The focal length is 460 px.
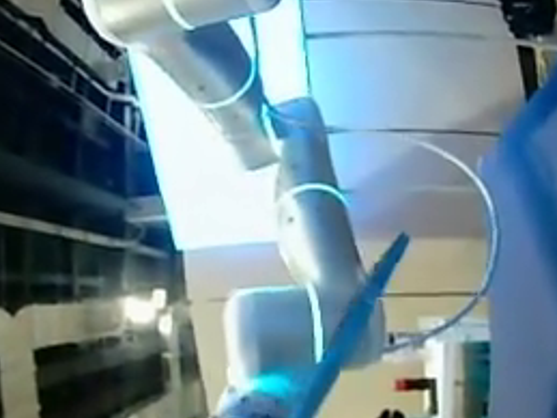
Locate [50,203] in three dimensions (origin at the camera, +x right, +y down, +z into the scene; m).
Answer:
(-2.434, -0.194, 4.509)

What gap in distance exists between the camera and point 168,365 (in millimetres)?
5904

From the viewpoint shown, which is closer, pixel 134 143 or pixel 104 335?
pixel 104 335

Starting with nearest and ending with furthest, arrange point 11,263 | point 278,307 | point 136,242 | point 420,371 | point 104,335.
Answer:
point 278,307
point 420,371
point 11,263
point 104,335
point 136,242

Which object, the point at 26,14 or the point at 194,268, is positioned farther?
the point at 26,14

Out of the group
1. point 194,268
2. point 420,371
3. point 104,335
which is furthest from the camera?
point 104,335

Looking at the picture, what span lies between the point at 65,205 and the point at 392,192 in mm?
3839

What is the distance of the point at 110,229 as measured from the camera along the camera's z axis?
5368mm

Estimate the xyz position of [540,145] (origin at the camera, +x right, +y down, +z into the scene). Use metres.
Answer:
(0.423, -0.132, 0.664)

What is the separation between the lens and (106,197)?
5353 millimetres

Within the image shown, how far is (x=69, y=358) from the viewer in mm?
4392

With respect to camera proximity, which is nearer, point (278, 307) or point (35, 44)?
point (278, 307)

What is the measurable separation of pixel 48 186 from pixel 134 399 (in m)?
2.84

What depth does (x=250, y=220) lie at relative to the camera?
1942 mm

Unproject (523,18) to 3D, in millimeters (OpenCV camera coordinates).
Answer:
(1187, -1070, 1957)

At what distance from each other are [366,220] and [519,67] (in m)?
1.20

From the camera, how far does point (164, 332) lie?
19.577 ft

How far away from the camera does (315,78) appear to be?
7.441 feet

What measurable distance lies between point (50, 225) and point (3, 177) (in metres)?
0.79

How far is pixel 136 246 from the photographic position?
5.75 meters

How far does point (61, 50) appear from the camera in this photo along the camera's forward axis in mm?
4760

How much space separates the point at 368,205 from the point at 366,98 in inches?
21.58

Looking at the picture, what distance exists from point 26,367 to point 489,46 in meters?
4.61
